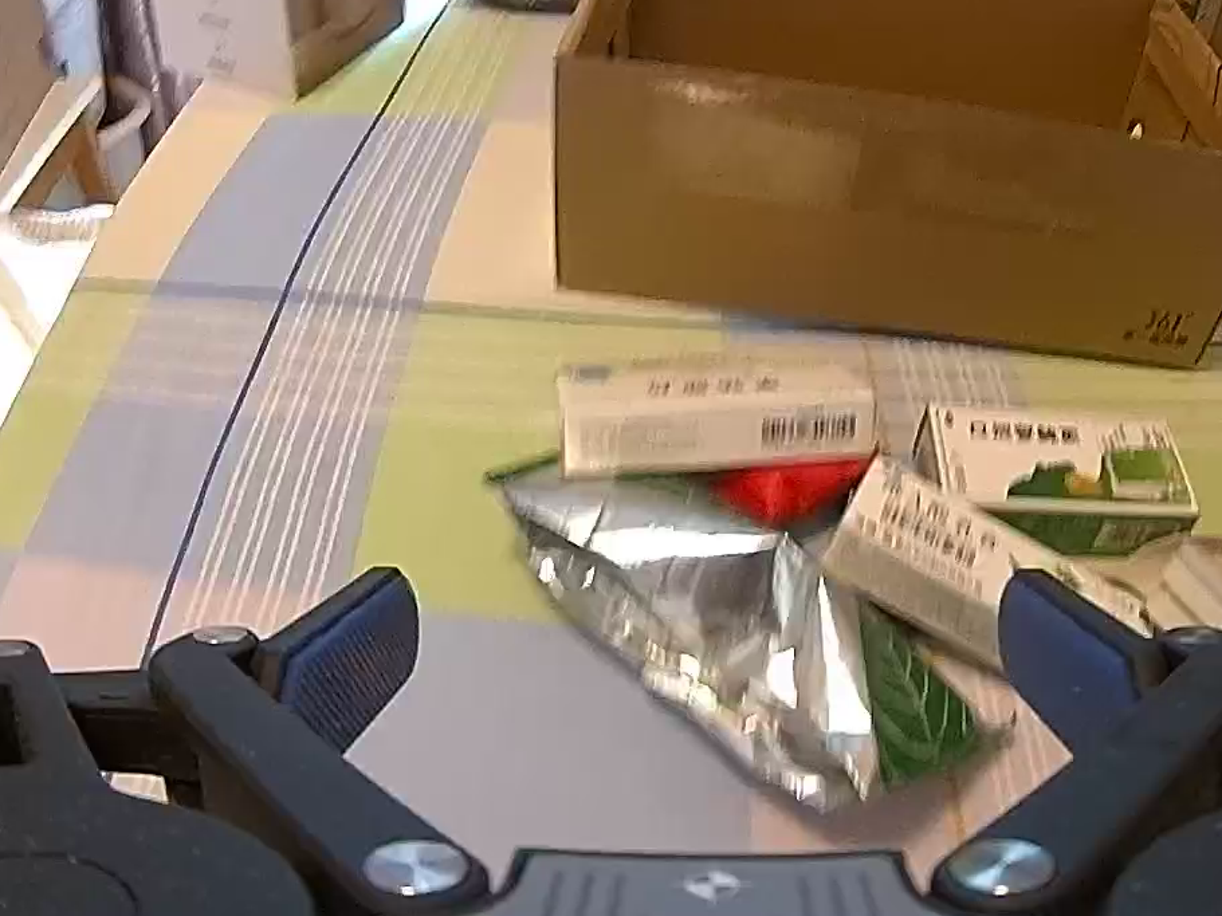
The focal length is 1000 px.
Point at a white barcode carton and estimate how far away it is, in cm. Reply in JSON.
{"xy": [714, 417], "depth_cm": 37.6}
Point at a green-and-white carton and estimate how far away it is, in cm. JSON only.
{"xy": [1059, 467], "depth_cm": 38.9}
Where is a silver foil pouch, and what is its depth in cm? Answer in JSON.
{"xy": [714, 614], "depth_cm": 32.2}
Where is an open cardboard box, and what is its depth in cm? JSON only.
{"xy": [906, 213], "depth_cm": 43.8}
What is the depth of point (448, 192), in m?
0.541
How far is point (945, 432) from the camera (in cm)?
40.0
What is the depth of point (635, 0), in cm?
58.2
